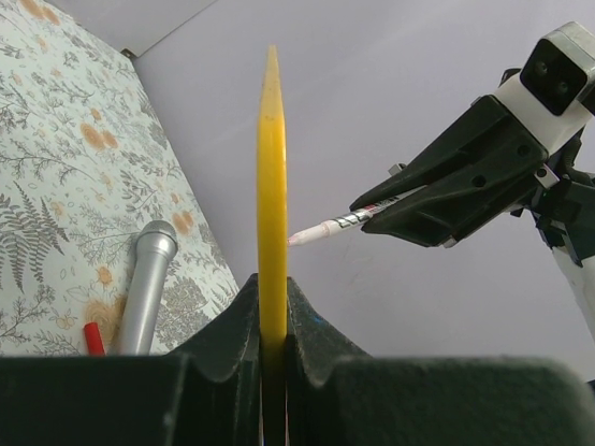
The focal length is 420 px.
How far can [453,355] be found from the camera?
716 millimetres

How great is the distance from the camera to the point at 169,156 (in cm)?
74.4

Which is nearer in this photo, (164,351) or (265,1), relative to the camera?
(164,351)

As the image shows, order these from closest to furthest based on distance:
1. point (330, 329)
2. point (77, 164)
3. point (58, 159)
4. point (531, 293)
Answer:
1. point (330, 329)
2. point (58, 159)
3. point (77, 164)
4. point (531, 293)

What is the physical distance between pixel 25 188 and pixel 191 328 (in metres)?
0.253

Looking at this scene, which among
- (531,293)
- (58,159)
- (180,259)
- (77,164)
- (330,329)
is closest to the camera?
(330,329)

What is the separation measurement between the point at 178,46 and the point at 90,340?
2.169 feet

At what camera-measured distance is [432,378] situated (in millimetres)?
33

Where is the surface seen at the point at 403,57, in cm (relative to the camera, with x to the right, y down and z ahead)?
(18.3, -28.6, 74.2)

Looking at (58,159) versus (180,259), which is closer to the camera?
(58,159)

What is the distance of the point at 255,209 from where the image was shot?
0.788 m

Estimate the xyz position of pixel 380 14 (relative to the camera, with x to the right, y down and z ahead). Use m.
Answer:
(0.146, -0.366, 0.752)

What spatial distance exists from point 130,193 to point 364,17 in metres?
0.514

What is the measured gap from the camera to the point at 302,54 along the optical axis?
2.559 feet

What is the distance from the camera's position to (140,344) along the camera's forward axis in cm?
37.4

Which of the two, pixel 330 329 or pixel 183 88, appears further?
pixel 183 88

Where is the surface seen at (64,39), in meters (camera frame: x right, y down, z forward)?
(-0.334, -0.264, 0.591)

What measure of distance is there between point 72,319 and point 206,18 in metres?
0.673

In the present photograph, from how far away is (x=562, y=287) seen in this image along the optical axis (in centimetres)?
68.7

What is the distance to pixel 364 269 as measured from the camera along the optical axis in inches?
29.49

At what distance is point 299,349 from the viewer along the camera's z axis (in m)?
0.080

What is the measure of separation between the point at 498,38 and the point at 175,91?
1.928 feet

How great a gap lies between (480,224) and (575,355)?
1.704 ft
